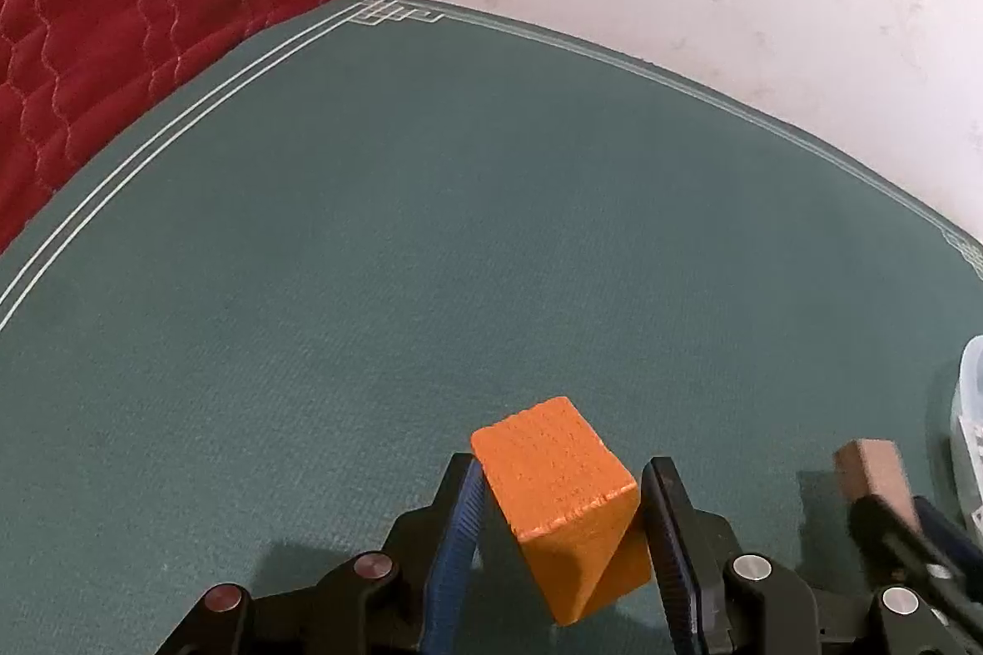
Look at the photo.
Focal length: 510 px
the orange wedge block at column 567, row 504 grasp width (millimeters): 28
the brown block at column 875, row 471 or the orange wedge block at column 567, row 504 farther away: brown block
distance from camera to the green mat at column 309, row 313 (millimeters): 183
